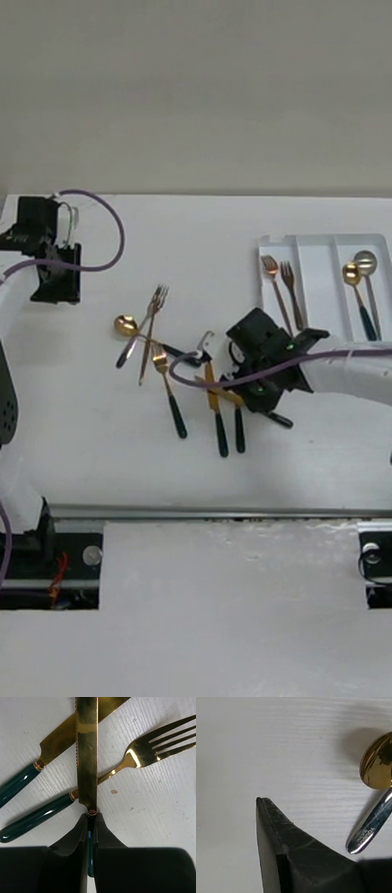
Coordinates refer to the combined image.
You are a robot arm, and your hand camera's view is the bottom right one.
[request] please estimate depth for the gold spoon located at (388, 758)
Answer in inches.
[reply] Estimated at 8.4 in.
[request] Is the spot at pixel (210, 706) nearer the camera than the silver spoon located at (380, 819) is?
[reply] Yes.
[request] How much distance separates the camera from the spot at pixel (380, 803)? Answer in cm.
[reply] Depth: 25.9 cm.
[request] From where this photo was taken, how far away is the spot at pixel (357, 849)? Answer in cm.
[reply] The spot at pixel (357, 849) sits about 27.3 cm away.
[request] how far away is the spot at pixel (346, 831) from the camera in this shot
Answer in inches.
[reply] 10.5 in or so.
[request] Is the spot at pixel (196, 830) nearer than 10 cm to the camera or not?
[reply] No.
